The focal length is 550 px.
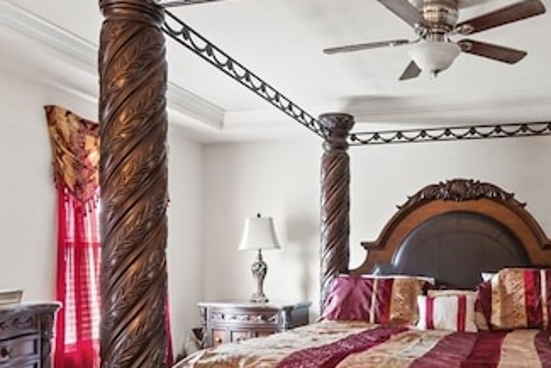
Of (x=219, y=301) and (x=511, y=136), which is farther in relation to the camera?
(x=219, y=301)

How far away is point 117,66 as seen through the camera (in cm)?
190

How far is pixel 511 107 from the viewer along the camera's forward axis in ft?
13.5

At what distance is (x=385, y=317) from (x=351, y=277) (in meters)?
0.42

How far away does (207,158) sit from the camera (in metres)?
5.70

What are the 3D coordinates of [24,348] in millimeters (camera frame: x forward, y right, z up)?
(2907, -1201, -815)

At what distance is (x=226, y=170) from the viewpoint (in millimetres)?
5612

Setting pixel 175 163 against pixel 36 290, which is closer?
pixel 36 290

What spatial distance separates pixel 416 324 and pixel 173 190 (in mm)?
2759

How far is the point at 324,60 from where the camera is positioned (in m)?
3.63

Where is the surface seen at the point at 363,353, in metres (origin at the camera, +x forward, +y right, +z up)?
(2.18, 0.36, -0.69)

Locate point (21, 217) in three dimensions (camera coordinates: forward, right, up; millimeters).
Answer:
(3784, -1544, -229)

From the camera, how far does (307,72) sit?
3.90 m

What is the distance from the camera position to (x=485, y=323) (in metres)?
3.02

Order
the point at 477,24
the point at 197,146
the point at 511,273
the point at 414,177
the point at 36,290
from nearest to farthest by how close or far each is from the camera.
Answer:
1. the point at 477,24
2. the point at 511,273
3. the point at 36,290
4. the point at 414,177
5. the point at 197,146

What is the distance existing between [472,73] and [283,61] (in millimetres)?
1274

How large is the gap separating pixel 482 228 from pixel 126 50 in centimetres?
285

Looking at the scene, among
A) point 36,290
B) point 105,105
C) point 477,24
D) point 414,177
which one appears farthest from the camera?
point 414,177

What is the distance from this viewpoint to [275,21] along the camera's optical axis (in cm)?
310

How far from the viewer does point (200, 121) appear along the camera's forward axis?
4836 millimetres

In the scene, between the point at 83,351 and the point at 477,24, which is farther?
the point at 83,351

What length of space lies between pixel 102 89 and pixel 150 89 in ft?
0.50

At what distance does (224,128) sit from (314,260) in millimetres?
1429
